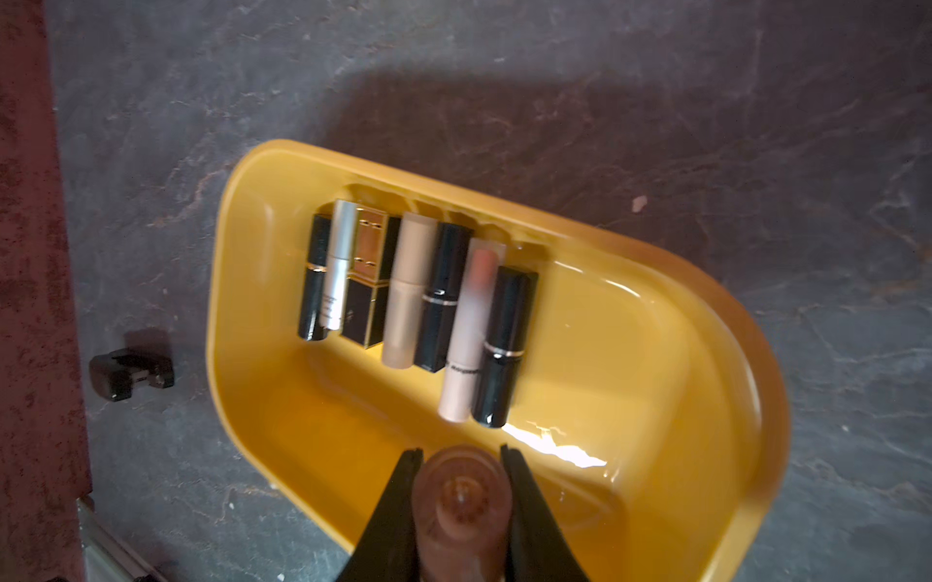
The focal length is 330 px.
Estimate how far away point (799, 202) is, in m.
0.13
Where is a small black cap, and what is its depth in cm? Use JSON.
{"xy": [516, 283], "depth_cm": 15.4}
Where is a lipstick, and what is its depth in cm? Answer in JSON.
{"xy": [503, 354], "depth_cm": 16.0}
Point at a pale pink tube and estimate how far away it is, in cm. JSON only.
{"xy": [487, 253], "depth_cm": 16.4}
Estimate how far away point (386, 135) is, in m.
0.20
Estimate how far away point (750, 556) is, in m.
0.14
